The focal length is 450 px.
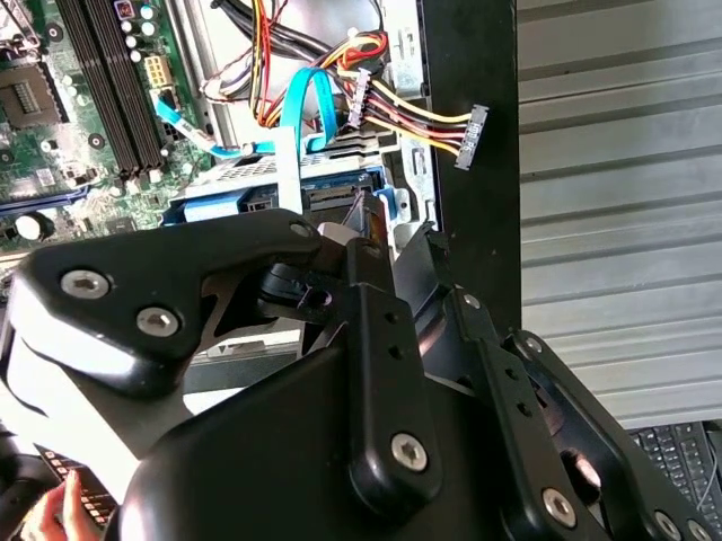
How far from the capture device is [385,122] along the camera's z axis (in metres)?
0.188

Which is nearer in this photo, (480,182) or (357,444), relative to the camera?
(357,444)

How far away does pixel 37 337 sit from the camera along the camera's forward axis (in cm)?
6.4

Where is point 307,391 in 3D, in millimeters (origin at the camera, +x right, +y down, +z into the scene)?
(-9, 21, 75)

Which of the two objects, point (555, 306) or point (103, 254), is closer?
point (103, 254)

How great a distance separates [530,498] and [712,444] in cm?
73.1

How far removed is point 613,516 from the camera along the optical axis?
0.282 feet

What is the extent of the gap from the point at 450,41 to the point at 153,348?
0.163 meters

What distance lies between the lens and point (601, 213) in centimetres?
39.2

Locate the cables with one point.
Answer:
(417, 123)

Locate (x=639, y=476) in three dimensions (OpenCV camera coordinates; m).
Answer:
(0.056, 0.042, 0.088)

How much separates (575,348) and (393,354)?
0.428m

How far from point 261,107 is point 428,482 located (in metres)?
0.276

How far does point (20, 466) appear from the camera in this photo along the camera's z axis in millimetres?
487

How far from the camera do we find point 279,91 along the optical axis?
0.338m

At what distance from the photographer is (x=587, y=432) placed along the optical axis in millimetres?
100

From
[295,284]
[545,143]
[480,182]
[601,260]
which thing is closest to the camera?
[295,284]

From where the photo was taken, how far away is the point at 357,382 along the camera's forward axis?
0.078 meters
